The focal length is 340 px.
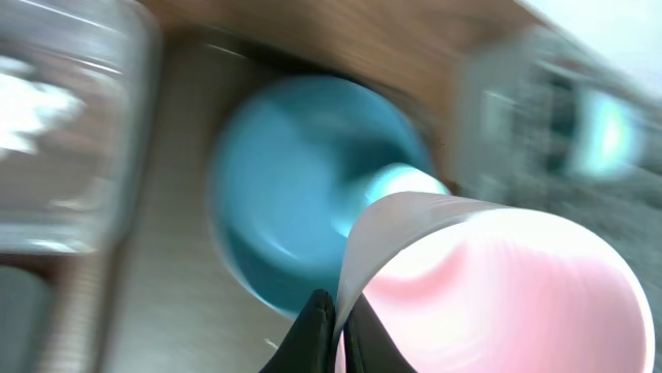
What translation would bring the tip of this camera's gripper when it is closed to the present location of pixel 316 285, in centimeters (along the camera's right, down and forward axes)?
(-1.5, 5.7, 21.5)

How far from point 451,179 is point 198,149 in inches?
11.52

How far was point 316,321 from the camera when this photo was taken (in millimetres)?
74

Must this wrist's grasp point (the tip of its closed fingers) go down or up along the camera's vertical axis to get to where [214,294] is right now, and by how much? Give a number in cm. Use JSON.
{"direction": "down", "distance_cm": 5.6}

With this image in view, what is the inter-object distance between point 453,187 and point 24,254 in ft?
1.330

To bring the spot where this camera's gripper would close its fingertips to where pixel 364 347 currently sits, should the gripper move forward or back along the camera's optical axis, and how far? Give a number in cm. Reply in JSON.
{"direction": "back", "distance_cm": 3.2}

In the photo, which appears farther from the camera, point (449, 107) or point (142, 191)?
point (449, 107)

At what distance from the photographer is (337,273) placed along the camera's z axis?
1.077ft

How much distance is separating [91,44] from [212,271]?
19.1cm

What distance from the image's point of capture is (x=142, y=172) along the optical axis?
0.255 m

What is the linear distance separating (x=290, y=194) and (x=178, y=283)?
0.385 ft

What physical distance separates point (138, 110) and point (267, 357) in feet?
0.765

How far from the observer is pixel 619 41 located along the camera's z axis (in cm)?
54.3

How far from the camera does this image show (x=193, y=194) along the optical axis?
0.895ft

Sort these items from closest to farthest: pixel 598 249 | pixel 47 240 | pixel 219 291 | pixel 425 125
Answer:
pixel 598 249 → pixel 47 240 → pixel 219 291 → pixel 425 125

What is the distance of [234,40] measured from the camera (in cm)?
29.1

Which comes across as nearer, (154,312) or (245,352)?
(154,312)

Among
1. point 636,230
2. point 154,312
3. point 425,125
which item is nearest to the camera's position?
point 154,312

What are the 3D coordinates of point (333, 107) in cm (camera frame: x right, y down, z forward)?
(0.0, -7.3, 30.7)

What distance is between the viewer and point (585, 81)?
0.427 meters

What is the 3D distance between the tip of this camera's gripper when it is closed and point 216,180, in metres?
0.171

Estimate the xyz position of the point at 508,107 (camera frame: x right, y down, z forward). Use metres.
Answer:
(0.207, -0.095, 0.396)

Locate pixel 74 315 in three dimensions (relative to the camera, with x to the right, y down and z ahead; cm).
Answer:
(-18.2, 9.0, 23.3)

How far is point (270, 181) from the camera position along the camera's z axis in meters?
0.300

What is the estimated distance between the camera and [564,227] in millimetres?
85

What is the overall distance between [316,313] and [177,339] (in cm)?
23.9

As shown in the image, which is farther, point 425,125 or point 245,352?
point 425,125
